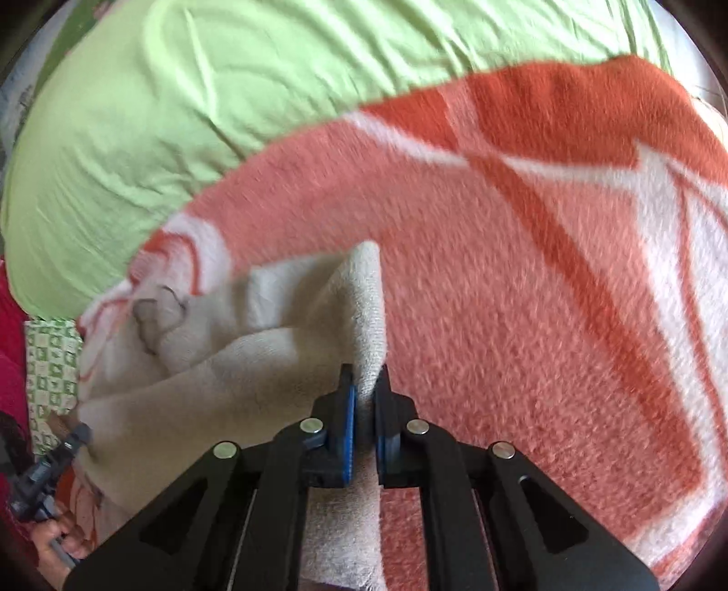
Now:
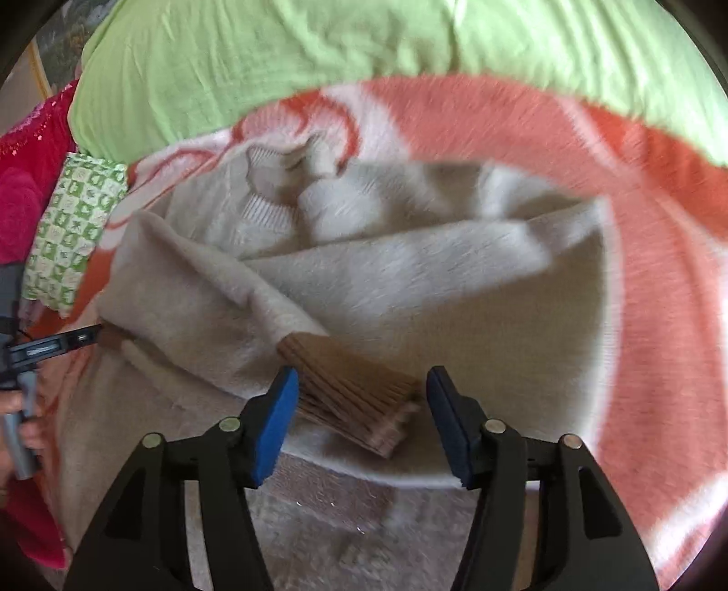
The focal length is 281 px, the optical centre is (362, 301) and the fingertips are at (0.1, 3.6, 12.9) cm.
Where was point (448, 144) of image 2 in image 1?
[261, 236]
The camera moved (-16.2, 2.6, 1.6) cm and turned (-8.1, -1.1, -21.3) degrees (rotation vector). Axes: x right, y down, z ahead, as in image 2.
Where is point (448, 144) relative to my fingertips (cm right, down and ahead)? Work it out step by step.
In image 1: (261, 236)
Lens distortion: too large to triangulate
Estimated depth ≈ 25.7 cm
Right of the camera ≈ 9.3 cm
Down from the camera ≈ -16.9 cm
Offset = (right, down, depth) − fingertips = (9.3, -16.9, 25.7) − (0.1, 3.6, 12.9) = (9.2, -20.5, 12.8) cm
Is that point where the fingertips would close? no
